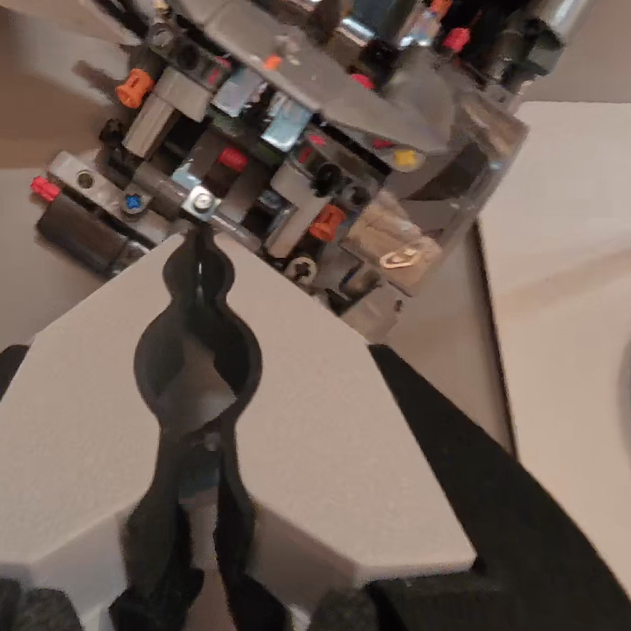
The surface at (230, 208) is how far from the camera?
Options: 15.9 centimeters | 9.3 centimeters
15.9 centimeters
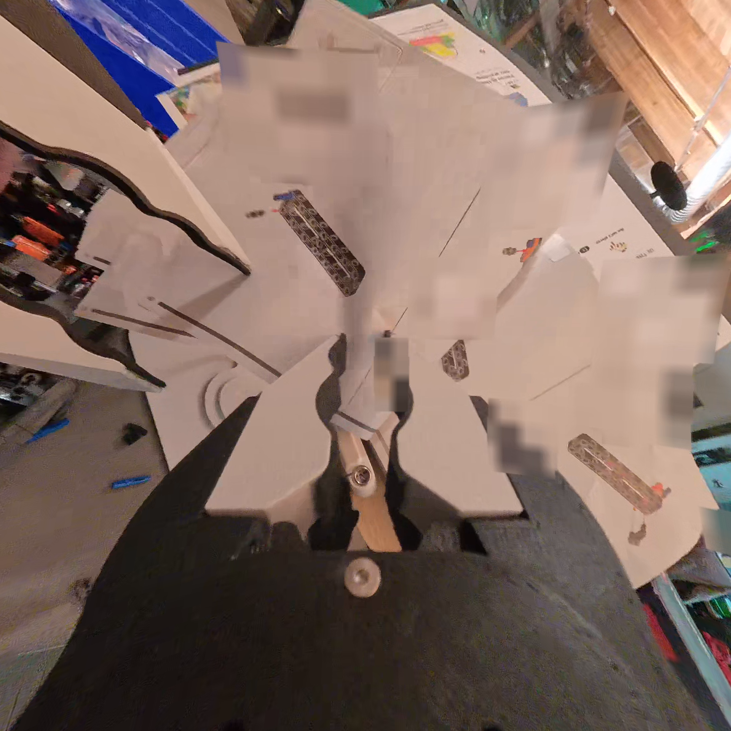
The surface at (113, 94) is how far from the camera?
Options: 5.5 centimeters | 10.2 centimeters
10.2 centimeters
